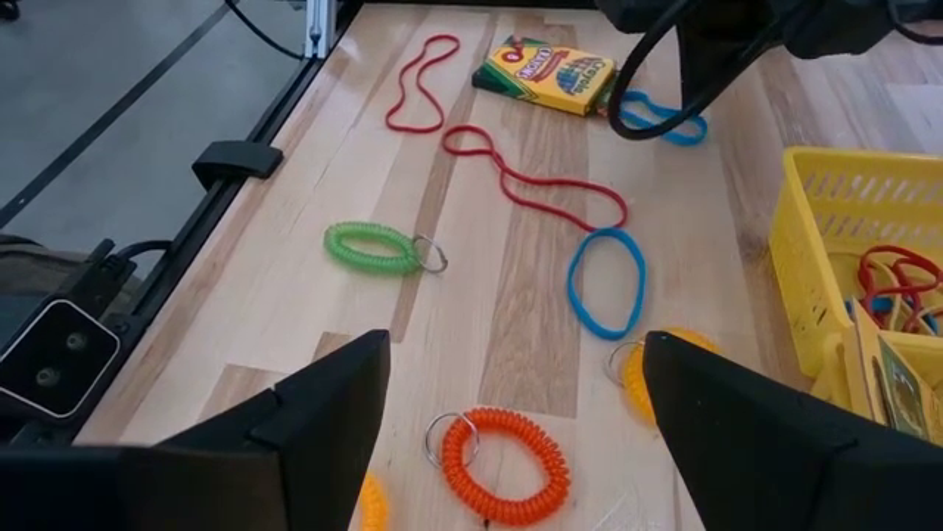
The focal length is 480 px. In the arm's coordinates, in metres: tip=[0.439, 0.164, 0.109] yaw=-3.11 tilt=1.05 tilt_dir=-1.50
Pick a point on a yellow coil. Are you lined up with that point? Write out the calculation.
Yellow coil: pixel (374, 508)
Spot straight below the gripper: (513, 493)
Gap right in the image ≈ -0.057 m
Gap up in the image ≈ -0.006 m
Image right, in the arm's axes = (cos(yaw), sin(yaw)) = (cos(-3.11), sin(-3.11)) = (-1.000, -0.032)
Image up, in the arm's axes = (-sin(yaw), cos(yaw)) = (0.032, -1.000)
Move = gap right × image right + gap up × image up = -0.057 × (-1.000, -0.032) + (-0.006) × (0.032, -1.000) = (0.057, 0.008) m
New position = tip + move = (0.439, 0.164) + (0.057, 0.008) = (0.496, 0.172) m
Length of the move = √(0.057² + 0.008²) = 0.058 m
Lined up (within 0.02 m)? 0.058 ≥ 0.02, so no
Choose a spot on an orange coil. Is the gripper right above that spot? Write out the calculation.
Orange coil: pixel (538, 503)
Spot straight below the gripper: (513, 493)
Gap right in the image ≈ 0.010 m
Gap up in the image ≈ -0.005 m
Image right, in the arm's axes = (cos(yaw), sin(yaw)) = (cos(-3.11), sin(-3.11)) = (-1.000, -0.032)
Image up, in the arm's axes = (-sin(yaw), cos(yaw)) = (0.032, -1.000)
Move = gap right × image right + gap up × image up = 0.010 × (-1.000, -0.032) + (-0.005) × (0.032, -1.000) = (-0.010, 0.005) m
New position = tip + move = (0.439, 0.164) + (-0.010, 0.005) = (0.429, 0.169) m
Length of the move = √((-0.010)² + 0.005²) = 0.011 m
Lined up (within 0.02 m)? 0.011 < 0.02, so yes
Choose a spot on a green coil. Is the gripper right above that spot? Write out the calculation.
Green coil: pixel (401, 264)
Spot straight below the gripper: (513, 493)
Gap right in the image ≈ -0.057 m
Gap up in the image ≈ 0.121 m
Image right, in the arm's axes = (cos(yaw), sin(yaw)) = (cos(-3.11), sin(-3.11)) = (-1.000, -0.032)
Image up, in the arm's axes = (-sin(yaw), cos(yaw)) = (0.032, -1.000)
Move = gap right × image right + gap up × image up = -0.057 × (-1.000, -0.032) + 0.121 × (0.032, -1.000) = (0.061, -0.119) m
New position = tip + move = (0.439, 0.164) + (0.061, -0.119) = (0.500, 0.045) m
Length of the move = √(0.061² + (-0.119)²) = 0.134 m
Lined up (within 0.02 m)? 0.134 ≥ 0.02, so no
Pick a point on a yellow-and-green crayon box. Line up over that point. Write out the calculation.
Yellow-and-green crayon box: pixel (554, 75)
Spot straight below the gripper: (513, 493)
Gap right in the image ≈ 0.047 m
Gap up in the image ≈ 0.293 m
Image right, in the arm's axes = (cos(yaw), sin(yaw)) = (cos(-3.11), sin(-3.11)) = (-1.000, -0.032)
Image up, in the arm's axes = (-sin(yaw), cos(yaw)) = (0.032, -1.000)
Move = gap right × image right + gap up × image up = 0.047 × (-1.000, -0.032) + 0.293 × (0.032, -1.000) = (-0.038, -0.295) m
New position = tip + move = (0.439, 0.164) + (-0.038, -0.295) = (0.401, -0.131) m
Length of the move = √((-0.038)² + (-0.295)²) = 0.297 m
Lined up before moving (within 0.02 m)? 0.297 ≥ 0.02, so no
